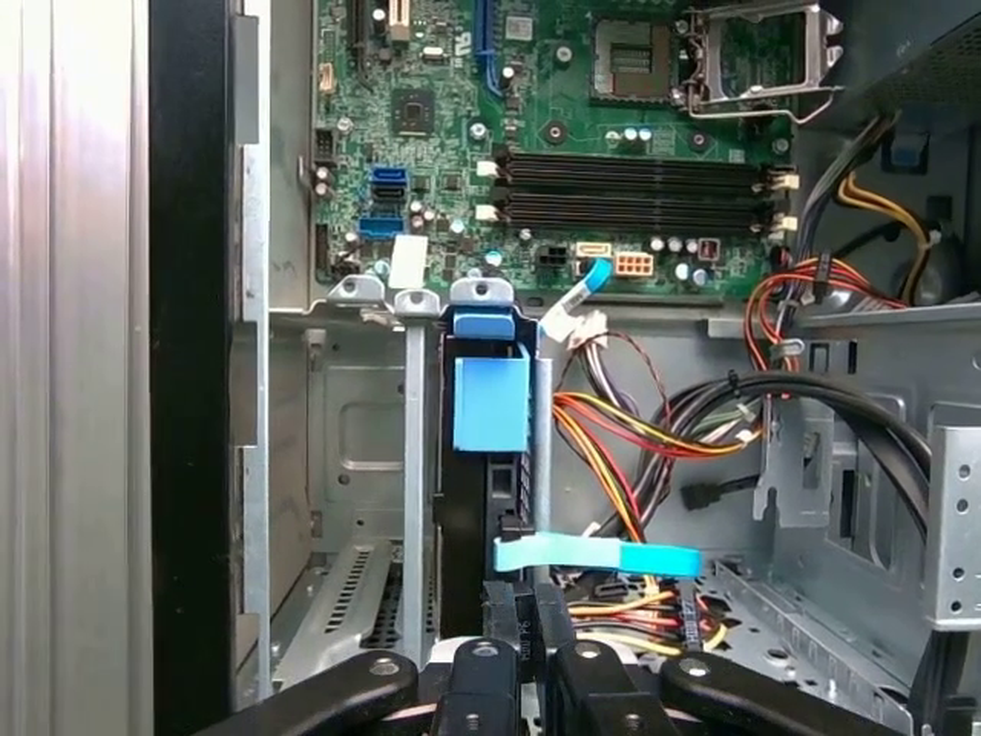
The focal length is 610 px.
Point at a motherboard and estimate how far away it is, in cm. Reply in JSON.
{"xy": [515, 141], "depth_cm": 30.6}
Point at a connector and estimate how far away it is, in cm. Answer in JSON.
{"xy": [629, 264], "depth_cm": 30.1}
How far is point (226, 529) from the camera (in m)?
0.150
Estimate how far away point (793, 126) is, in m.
0.321
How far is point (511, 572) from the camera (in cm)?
17.8
